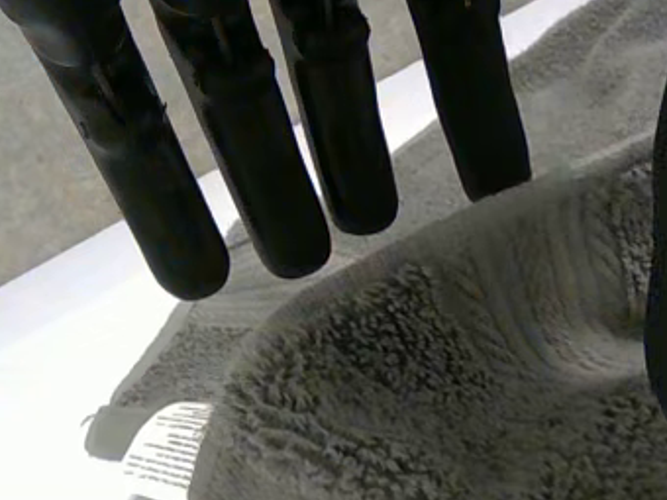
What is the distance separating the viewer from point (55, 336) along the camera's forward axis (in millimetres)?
467

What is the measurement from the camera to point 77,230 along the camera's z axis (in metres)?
0.645

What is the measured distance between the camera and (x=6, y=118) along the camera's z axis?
612 mm

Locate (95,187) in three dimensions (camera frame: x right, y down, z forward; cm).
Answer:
(-18.4, -4.7, 64.1)

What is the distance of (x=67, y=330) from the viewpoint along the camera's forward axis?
1.536 ft

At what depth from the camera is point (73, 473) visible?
31.5 cm

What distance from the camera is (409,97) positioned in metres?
0.579

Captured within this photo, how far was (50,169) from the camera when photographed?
62.9cm

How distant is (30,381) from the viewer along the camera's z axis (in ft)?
1.391

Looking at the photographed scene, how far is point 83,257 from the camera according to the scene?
0.597 m
